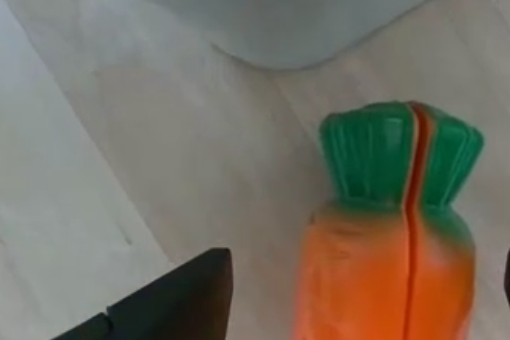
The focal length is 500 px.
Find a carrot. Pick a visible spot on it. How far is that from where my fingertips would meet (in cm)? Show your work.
Where the fingertips would meet: at (375, 274), depth ~ 11.0 cm
Carrot: at (387, 306), depth ~ 9.3 cm
Forward = object depth - fingertip depth = 9.3 - 11.0 = -1.7 cm
Right of the fingertips ~ 0.1 cm
Down from the fingertips ~ 0.3 cm
Distance = sqrt(forward**2 + right**2 + down**2) = sqrt((-1.7)**2 + 0.1**2 + 0.3**2) = 1.7 cm
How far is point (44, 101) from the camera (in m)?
0.128
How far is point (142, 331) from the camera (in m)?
0.069
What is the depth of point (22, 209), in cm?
12.8
